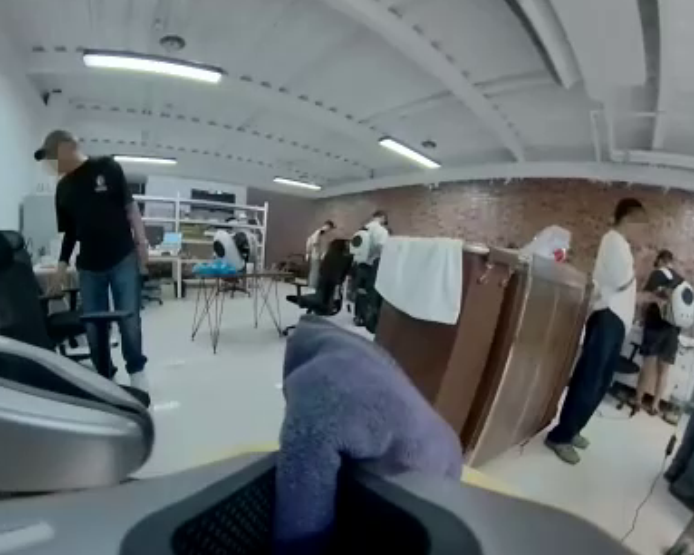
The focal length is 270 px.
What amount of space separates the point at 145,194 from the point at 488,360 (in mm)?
5779

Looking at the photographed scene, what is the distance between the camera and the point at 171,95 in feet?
8.886

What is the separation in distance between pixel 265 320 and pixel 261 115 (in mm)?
2865

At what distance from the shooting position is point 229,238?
2410 millimetres

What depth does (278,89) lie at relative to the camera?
290.6 centimetres

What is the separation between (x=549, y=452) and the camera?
1271 mm

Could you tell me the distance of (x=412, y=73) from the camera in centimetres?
248.9

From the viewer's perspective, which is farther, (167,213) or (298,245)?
(298,245)

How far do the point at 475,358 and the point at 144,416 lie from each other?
0.928 m

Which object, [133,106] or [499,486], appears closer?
[499,486]

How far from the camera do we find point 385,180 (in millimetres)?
5478

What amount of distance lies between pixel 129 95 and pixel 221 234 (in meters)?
2.434

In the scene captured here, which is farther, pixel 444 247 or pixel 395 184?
pixel 395 184

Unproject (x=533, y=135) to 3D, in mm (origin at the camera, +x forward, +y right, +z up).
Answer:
(3086, 2415, 1873)

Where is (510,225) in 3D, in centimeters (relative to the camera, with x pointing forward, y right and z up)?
(375.6, 236.9, 79.0)

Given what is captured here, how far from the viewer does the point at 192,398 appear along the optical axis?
1537 mm

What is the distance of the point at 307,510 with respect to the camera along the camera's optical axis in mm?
70
